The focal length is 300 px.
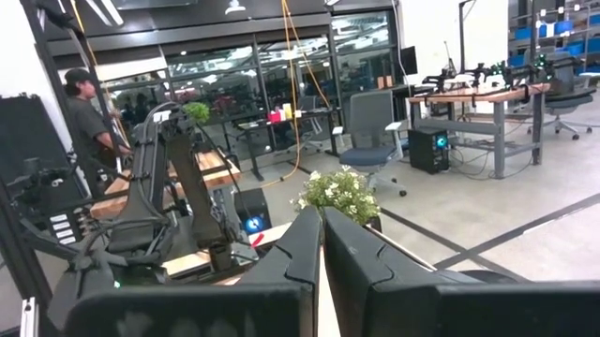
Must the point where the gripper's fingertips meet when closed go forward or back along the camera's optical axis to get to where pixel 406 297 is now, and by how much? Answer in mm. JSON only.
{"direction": "back", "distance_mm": 64}

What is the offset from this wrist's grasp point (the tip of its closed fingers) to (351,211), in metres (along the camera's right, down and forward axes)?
(0.096, 0.074, 0.516)

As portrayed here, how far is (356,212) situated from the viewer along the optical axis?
2.061 feet

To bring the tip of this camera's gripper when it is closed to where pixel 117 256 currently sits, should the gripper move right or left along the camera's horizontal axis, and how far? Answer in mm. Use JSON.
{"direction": "left", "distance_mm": 219}

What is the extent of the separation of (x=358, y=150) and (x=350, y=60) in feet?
8.337

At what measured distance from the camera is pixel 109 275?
0.322 m

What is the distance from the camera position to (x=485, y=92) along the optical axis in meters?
3.157

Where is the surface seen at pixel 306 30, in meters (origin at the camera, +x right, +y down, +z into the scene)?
(0.121, -2.208, 4.959)

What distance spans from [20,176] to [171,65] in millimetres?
3442

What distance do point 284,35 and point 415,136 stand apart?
269.3 cm

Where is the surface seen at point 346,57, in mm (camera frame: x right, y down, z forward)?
(811, -1843, 5183)

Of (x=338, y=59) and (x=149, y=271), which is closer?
(x=149, y=271)

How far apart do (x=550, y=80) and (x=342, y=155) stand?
2291mm

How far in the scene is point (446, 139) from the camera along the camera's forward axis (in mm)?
3448

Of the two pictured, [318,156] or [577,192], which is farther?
[318,156]

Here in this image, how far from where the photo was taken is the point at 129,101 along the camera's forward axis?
439.7 centimetres

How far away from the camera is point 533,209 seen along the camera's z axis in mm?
2428

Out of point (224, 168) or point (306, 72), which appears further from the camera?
point (306, 72)

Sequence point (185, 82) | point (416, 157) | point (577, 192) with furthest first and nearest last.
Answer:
point (185, 82), point (416, 157), point (577, 192)

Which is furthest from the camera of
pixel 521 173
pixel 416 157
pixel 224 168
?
pixel 416 157

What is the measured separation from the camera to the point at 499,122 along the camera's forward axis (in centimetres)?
300.3

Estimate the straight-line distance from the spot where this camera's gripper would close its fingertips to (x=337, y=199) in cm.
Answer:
53.1

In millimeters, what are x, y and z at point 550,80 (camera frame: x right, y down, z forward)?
(2616, -891, 3133)

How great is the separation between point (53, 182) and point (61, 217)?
0.239 m

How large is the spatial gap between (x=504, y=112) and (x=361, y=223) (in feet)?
10.264

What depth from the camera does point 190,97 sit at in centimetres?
461.5

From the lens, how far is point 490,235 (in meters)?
2.198
